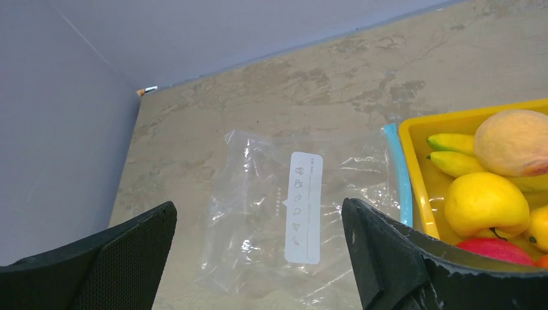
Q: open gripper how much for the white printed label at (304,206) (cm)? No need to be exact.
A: Edge to edge, the white printed label at (304,206) spans 4 cm.
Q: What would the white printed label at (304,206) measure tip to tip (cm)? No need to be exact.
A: The real-world length of the white printed label at (304,206) comes to approximately 12 cm.
